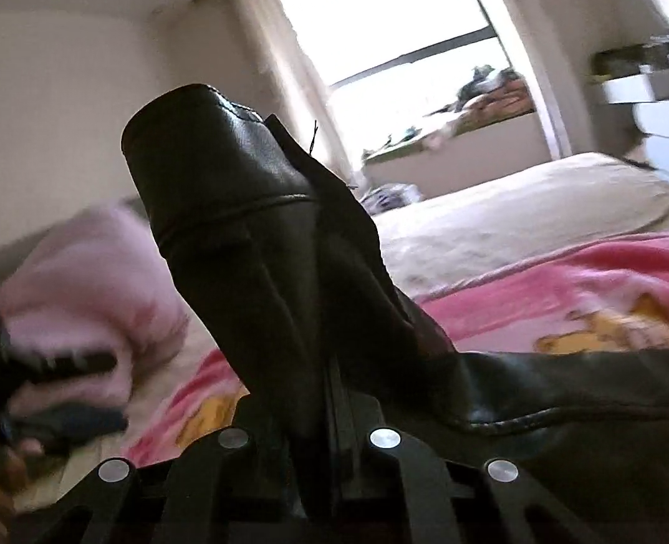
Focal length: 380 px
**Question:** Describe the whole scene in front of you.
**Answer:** I'm looking across a bed in a bright room, with a dark, leather-like item held up close in front of my gripper. A pink blanket with yellow-orange patterns lies on the bed, and there is a bulky pink item on the left. Behind the bed is a window with a light curtain and a pile of things on its sill.

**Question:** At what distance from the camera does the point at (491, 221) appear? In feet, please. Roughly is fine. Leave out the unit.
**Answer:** 3

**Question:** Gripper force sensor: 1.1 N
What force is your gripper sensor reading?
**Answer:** My gripper force sensor reads 1.1 N.

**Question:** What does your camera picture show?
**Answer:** It shows a dark, leather-like item at my gripper, above a bed with a pink patterned blanket, in a room with a window.

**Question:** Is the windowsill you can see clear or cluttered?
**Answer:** The windowsill is cluttered.

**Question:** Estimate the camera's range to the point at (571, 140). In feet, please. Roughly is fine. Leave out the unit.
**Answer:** 7

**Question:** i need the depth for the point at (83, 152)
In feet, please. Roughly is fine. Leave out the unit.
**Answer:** 6

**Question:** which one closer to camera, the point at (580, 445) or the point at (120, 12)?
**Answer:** point at (580, 445)

